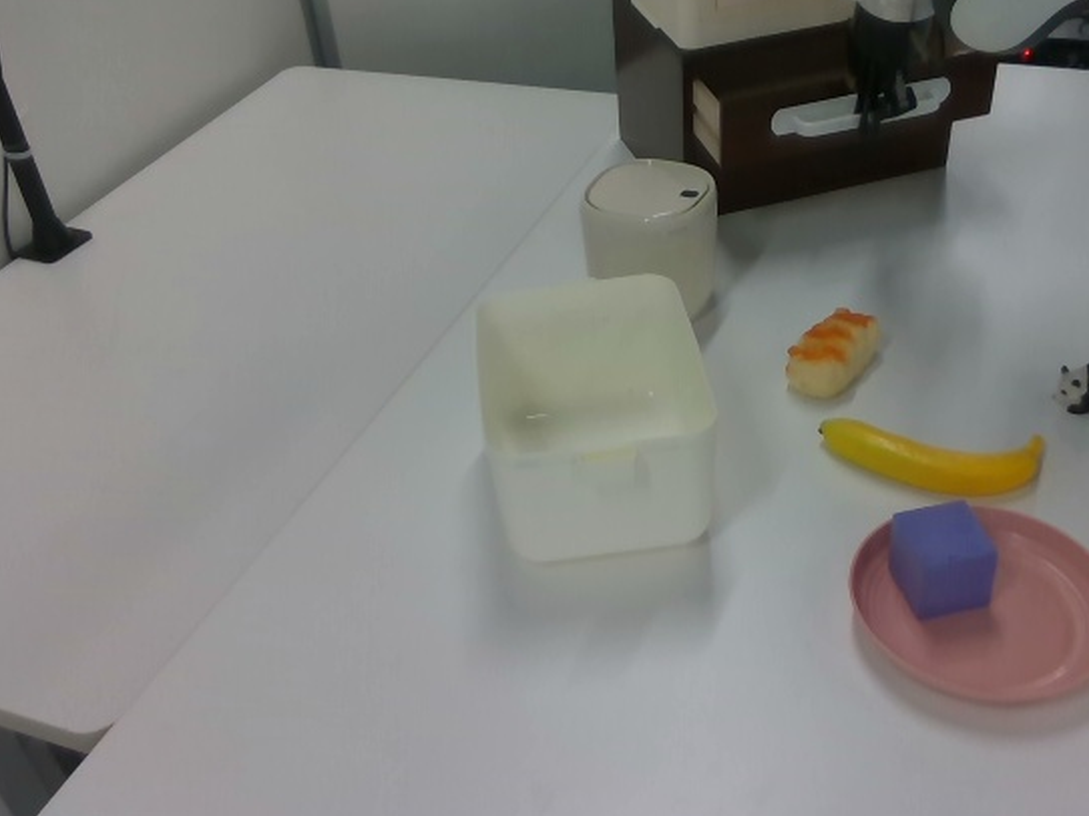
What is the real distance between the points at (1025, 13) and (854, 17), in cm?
23.6
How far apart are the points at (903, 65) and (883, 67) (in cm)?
2.3
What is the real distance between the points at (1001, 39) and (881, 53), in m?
0.19
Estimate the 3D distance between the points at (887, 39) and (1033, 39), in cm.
18.5
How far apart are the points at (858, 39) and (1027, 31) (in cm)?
22.3
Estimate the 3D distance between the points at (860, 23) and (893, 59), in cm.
4.7
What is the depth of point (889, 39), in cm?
115.7
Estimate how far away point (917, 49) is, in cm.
117.9
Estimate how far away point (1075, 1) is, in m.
0.96
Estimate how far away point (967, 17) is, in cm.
98.9
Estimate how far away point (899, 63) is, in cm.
118.3
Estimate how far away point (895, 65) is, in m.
1.19
